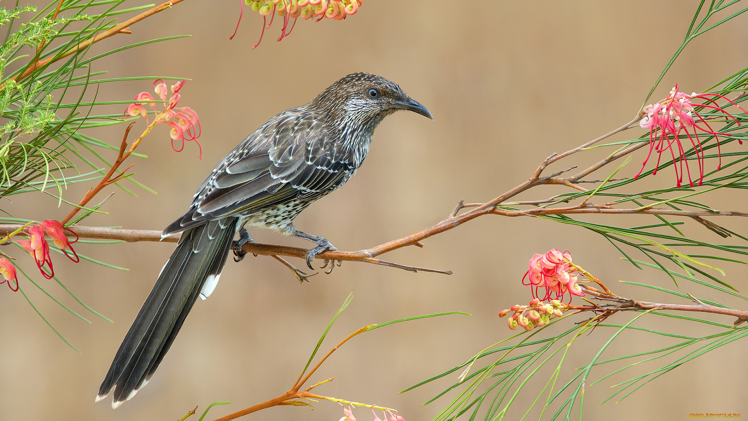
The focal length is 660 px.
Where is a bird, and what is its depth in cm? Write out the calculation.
Position in the image: (254, 201)
Edge pixels: (96, 399), (377, 76)
Size in the image = √((377 - 96)² + (399 - 76)²) = 428 px
Physical size ≈ 23.5 cm
Distance = focal length × physical size / size in the image = 660 × 23.5 / 428 = 36.2 cm
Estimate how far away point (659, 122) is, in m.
0.246
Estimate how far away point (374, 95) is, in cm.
38.2
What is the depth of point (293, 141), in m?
0.378
